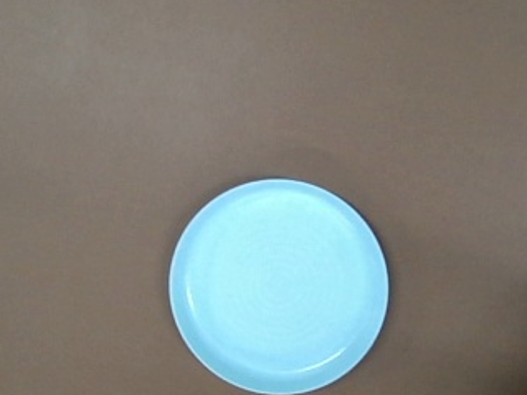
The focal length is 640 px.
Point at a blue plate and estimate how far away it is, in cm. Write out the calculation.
Position in the image: (278, 285)
Edge pixels: (169, 287), (389, 287)
Span in pixels = 389 - 169 = 220 px
True span ~ 18.8 cm
Depth = focal length * true span / span in pixels = 640 * 18.8 / 220 = 54.7 cm
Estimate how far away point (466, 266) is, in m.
0.550
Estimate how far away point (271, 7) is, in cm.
53.5
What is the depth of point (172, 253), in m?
0.567
